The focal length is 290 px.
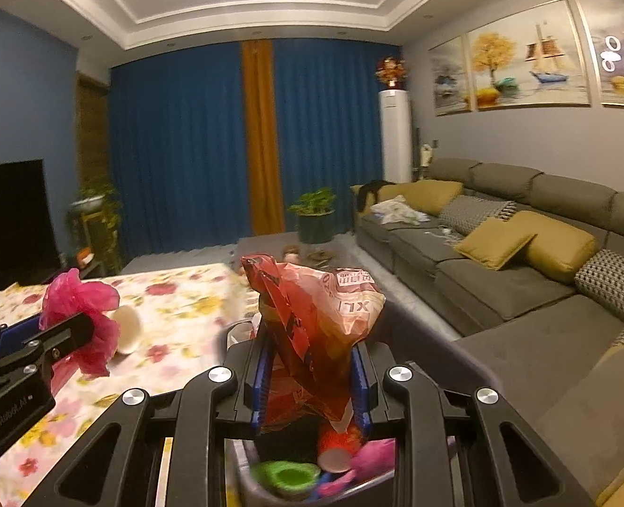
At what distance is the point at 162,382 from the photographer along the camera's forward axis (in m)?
0.290

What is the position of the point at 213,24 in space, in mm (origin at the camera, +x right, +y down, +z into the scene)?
(-1008, -2353, 2170)

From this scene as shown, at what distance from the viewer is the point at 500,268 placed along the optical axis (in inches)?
50.64

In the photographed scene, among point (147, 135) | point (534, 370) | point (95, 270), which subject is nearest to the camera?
point (534, 370)

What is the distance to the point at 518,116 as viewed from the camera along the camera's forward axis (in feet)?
5.307

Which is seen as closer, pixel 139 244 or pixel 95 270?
pixel 95 270

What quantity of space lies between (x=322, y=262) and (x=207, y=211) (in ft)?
8.073

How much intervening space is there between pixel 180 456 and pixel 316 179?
131.92 inches

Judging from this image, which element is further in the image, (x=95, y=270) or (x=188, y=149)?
(x=188, y=149)

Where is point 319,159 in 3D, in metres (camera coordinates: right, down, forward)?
(0.082, -1.077, 3.215)

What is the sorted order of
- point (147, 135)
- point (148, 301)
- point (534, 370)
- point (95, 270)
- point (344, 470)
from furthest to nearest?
1. point (147, 135)
2. point (95, 270)
3. point (534, 370)
4. point (148, 301)
5. point (344, 470)

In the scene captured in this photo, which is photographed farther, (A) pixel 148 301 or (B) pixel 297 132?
(B) pixel 297 132

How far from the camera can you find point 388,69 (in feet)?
9.236

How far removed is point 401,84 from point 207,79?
7.519 feet

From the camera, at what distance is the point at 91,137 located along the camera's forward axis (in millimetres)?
2214

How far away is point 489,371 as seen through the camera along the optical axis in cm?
22.4

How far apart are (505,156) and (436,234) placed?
3.111ft

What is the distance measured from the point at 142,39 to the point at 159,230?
222.5 centimetres

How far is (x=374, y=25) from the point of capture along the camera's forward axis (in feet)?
8.058

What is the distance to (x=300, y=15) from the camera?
2.303 metres

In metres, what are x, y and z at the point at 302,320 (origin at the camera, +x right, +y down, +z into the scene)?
(-0.003, 0.023, 0.099)

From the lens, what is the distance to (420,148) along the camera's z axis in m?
3.147

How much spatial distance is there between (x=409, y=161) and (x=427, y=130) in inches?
17.12
